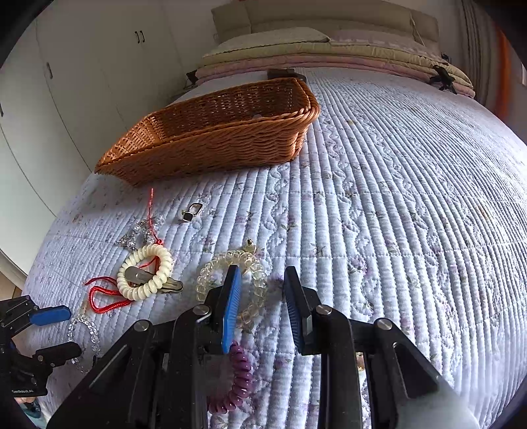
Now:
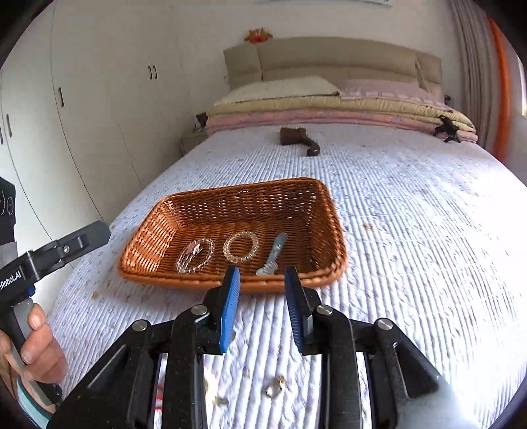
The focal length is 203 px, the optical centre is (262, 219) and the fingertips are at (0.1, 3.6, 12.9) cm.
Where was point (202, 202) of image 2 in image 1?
[183, 112]
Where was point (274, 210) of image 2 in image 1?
[253, 108]
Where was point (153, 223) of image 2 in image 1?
[134, 134]
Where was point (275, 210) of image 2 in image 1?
[254, 108]
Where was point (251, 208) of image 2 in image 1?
[230, 109]
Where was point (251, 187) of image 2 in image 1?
[229, 90]
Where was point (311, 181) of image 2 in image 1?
[288, 78]
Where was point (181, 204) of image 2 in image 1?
[163, 118]
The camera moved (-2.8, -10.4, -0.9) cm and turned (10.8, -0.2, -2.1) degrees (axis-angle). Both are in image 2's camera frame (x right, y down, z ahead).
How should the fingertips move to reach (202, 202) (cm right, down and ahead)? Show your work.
Match in image 1: (183, 112)
Lens distortion: too large to triangulate
Estimated depth ≈ 33.8 cm
Right of the camera ≈ -10.4 cm
Down from the camera ≈ -3.0 cm
Offset = (right, down, depth) - fingertips = (-10.4, -3.0, 33.8) - (0.1, 3.6, 12.9) = (-10.5, -6.6, 20.9) cm
Between the fingers? no
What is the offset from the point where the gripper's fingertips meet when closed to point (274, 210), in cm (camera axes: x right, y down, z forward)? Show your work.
Match in image 1: (253, 108)
Lens distortion: too large to triangulate
Estimated depth ≈ 32.5 cm
Right of the camera = (x - centre x) × depth / focal length = (274 - 262) × 32.5 / 203 = 1.9 cm
Down from the camera = (y - centre y) × depth / focal length = (210 - 219) × 32.5 / 203 = -1.4 cm
Offset = (right, down, depth) - fingertips = (1.9, -1.4, 32.5) - (0.1, 3.6, 12.9) = (1.8, -5.0, 19.6) cm
Between the fingers? no
